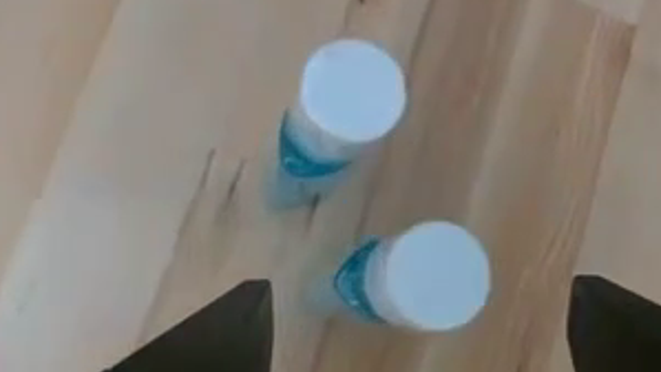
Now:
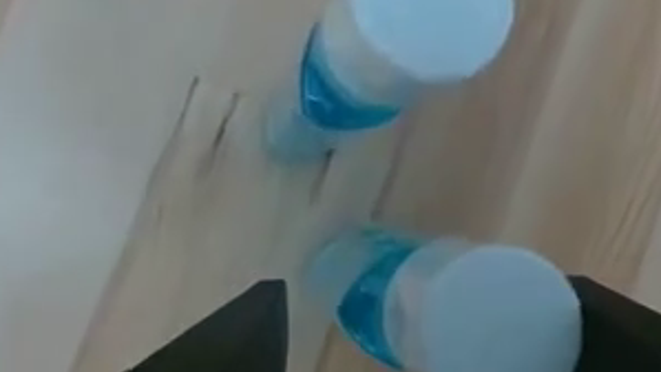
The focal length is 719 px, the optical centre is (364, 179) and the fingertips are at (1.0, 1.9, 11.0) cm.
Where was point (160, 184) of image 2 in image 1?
[189, 228]
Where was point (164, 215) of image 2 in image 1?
[193, 251]
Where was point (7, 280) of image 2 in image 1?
[78, 304]
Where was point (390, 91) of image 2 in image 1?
[337, 150]
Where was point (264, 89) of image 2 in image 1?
[262, 155]
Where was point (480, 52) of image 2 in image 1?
[386, 122]
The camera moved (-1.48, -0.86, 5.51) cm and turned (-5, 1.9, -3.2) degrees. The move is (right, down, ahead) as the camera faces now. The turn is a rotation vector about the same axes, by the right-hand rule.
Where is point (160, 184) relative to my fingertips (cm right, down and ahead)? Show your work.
Same point in image 1: (189, 228)
Lens distortion: small
With the camera's turn undone = (189, 228) rotated by (5, -1.9, 3.2) degrees = (163, 155)
Parallax in y = 155 - 184 = -29 px
Pixels from centre = 155 - 179 = -24 px
Depth = (focal length × move down - pixels from centre × move ahead) / parallax = (719 × (-0.86) - (-24) × 5.51) / (-29) = (-618.34 - (-132.24)) / (-29) = -486.1 / (-29) = 16.8 cm
Right of the camera = (x - centre x) × depth / focal length = (160 - 364) × 16.8 / 719 = -4.8 cm
Down from the camera = (y - centre y) × depth / focal length = (184 - 179) × 16.8 / 719 = 0.1 cm
From the fingertips = (right, down, depth) - fingertips = (-4.8, 0.1, 16.8) - (1.0, 1.9, 11.0) = (-5.8, -1.8, 5.8) cm
Would closing now pinch that exact spot? no
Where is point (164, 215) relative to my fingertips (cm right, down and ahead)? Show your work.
Same point in image 1: (193, 251)
Lens distortion: small
With the camera's turn undone = (193, 251) rotated by (5, -1.9, 3.2) degrees = (166, 178)
Parallax in y = 178 - 215 = -37 px
Pixels from centre = 178 - 179 = -1 px
Depth = (focal length × move down - pixels from centre × move ahead) / parallax = (719 × (-0.86) - (-1) × 5.51) / (-37) = (-618.34 - (-5.51)) / (-37) = -612.83 / (-37) = 16.6 cm
Right of the camera = (x - centre x) × depth / focal length = (164 - 364) × 16.6 / 719 = -4.6 cm
Down from the camera = (y - centre y) × depth / focal length = (215 - 179) × 16.6 / 719 = 0.8 cm
From the fingertips = (right, down, depth) - fingertips = (-4.6, 0.8, 16.6) - (1.0, 1.9, 11.0) = (-5.6, -1.1, 5.6) cm
Would closing now pinch that exact spot? no
